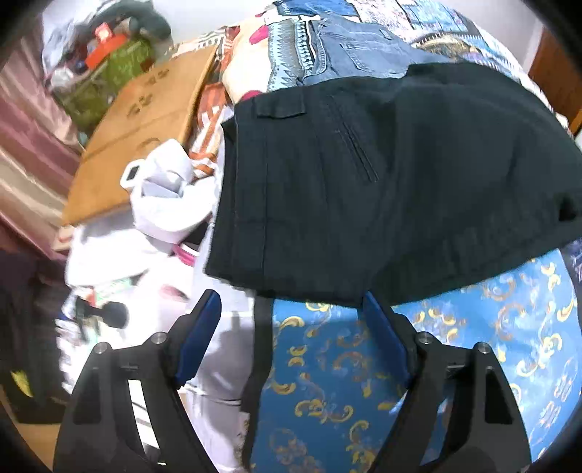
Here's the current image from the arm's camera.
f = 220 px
**Question:** What's the camera's distance to the black pants at (382, 189)?
**Answer:** 126 mm

**Question:** Which is closer: the cardboard box at (145, 127), the patterned bedspread at (467, 315)?
**Answer:** The patterned bedspread

**Question:** When you look at this picture and think about how far things are from the camera, which would you say is nearer, the surface at (204, 341) or the surface at (203, 155)?
**Answer:** The surface at (204, 341)

**Question:** Can you see whether the surface at (381, 236) or the surface at (351, 102) is farther from the camera?
**Answer:** The surface at (351, 102)

**Question:** From the camera's point of view, which is nearer: the surface at (244, 161) or the surface at (445, 127)?
**Answer:** The surface at (445, 127)

**Question:** Is the surface at (379, 62) nearer than 500 mm to the camera or not? (Y/N)
**Answer:** Y

